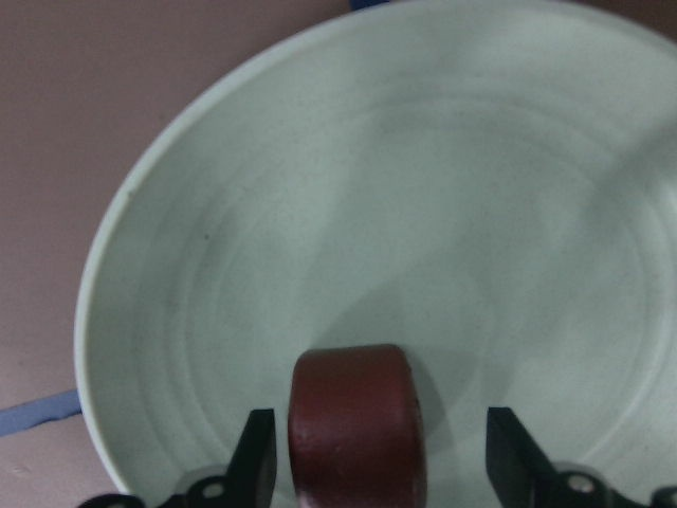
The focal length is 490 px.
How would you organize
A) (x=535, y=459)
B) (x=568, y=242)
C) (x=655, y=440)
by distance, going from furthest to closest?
(x=655, y=440), (x=568, y=242), (x=535, y=459)

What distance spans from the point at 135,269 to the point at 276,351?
0.166 ft

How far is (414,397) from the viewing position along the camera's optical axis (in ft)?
0.441

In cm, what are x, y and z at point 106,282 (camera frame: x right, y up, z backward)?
(-5.9, -0.7, -12.1)

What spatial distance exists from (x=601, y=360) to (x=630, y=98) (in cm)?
8.6

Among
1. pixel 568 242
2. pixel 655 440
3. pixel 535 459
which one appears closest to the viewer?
pixel 535 459

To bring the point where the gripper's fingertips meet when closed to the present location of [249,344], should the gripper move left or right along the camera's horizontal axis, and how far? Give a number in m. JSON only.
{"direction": "left", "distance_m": 0.041}

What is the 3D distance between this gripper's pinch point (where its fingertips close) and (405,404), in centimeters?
3.5

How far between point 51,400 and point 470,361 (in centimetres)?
13.9

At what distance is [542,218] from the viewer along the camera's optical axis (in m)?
0.141

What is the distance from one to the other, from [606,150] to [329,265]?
0.081m

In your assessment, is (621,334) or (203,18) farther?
(621,334)

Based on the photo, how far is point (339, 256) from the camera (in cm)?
14.3

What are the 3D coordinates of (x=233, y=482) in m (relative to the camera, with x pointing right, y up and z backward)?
(-0.025, -0.053, -0.112)

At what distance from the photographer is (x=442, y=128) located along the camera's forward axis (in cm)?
12.9

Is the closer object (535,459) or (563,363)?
(535,459)

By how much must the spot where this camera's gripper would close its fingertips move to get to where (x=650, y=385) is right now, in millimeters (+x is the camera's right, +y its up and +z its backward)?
(90, 14, -2)

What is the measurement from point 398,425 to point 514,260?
0.195ft

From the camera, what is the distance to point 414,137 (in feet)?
0.428

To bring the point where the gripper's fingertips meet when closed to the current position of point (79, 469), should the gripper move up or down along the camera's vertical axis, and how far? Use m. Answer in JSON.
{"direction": "down", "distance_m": 0.019}

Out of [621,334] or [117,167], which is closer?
[117,167]

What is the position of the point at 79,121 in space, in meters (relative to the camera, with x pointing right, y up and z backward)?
(-0.070, 0.035, -0.129)

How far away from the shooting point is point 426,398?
164mm

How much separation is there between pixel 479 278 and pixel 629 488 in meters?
0.097

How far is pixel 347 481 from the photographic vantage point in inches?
5.03

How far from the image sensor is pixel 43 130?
130 mm

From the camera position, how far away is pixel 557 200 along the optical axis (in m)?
0.139
